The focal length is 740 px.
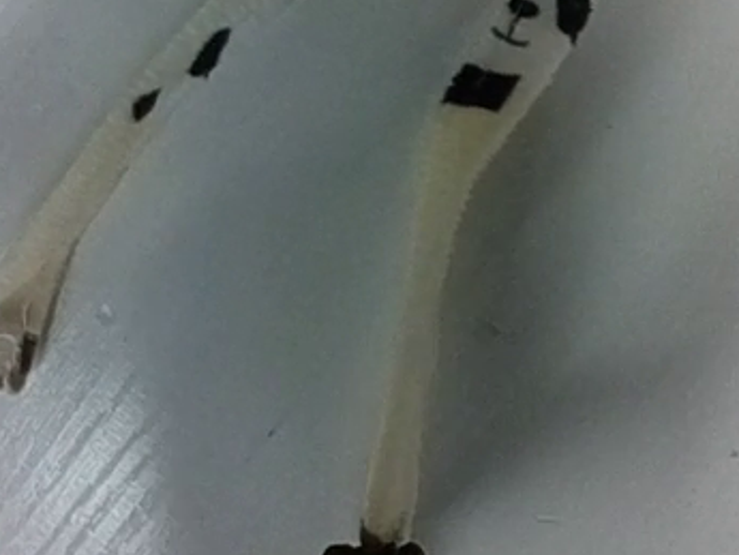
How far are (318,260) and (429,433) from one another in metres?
0.030

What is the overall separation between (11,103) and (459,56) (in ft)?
0.203

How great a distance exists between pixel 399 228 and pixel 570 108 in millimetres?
29

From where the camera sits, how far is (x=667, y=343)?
0.104m

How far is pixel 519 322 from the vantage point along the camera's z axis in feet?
0.334

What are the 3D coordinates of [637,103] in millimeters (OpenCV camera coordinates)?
(38, -24, 98)

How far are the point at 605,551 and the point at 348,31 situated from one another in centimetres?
8.9

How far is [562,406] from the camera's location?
105 mm

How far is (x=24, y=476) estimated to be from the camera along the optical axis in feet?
0.329

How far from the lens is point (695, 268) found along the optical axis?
0.103m

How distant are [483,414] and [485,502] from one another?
14 millimetres

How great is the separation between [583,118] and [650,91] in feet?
0.037

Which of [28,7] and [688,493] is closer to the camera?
[28,7]

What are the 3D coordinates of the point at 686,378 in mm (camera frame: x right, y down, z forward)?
(48, 16, 106)

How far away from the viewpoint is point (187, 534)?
104 millimetres

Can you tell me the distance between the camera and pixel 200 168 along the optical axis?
0.311ft

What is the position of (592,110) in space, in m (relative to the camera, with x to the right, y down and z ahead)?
(0.031, -0.023, 0.097)

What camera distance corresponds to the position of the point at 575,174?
0.324ft

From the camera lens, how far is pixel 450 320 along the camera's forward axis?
0.101m
